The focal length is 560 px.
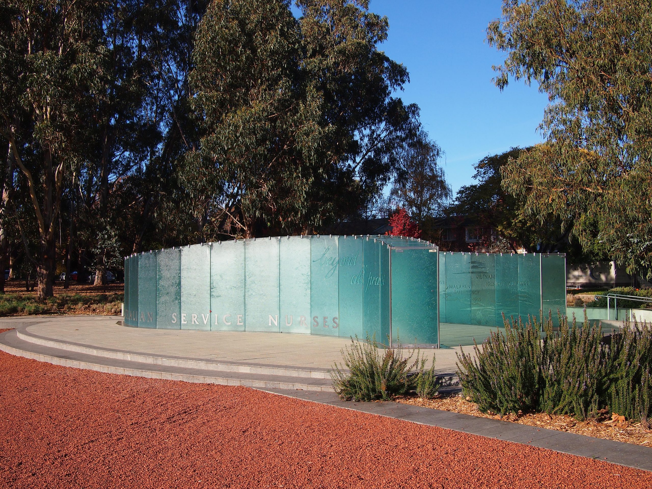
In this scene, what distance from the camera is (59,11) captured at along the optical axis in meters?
27.6

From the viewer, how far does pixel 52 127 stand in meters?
25.8

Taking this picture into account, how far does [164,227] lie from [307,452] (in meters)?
28.6

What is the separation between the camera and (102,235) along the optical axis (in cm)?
3259

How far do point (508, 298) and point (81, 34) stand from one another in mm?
24677

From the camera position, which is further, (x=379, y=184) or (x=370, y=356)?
(x=379, y=184)

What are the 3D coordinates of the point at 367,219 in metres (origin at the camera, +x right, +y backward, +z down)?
(3.37, -45.22, -1.99)

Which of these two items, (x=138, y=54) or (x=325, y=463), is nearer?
(x=325, y=463)

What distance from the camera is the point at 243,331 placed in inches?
608

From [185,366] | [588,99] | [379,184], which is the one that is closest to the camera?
[185,366]

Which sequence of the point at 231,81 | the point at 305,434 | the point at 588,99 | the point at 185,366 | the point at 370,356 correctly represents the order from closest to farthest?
the point at 305,434 < the point at 370,356 < the point at 185,366 < the point at 588,99 < the point at 231,81

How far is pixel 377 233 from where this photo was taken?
58.3 m

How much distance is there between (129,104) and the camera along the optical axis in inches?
1232

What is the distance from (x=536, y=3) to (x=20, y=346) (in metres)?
19.0

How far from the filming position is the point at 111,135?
33.2 meters

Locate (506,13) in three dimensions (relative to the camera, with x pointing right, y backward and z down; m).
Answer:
(6.40, -19.83, -8.21)

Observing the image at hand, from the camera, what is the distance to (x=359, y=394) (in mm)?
7434

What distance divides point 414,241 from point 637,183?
26.8 ft

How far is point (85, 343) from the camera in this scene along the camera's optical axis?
1293 cm

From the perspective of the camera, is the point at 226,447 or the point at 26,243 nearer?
the point at 226,447

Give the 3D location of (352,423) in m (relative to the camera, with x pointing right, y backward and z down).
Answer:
(0.30, -6.41, 2.05)

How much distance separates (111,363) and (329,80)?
2138 centimetres

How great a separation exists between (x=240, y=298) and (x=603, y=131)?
12251mm
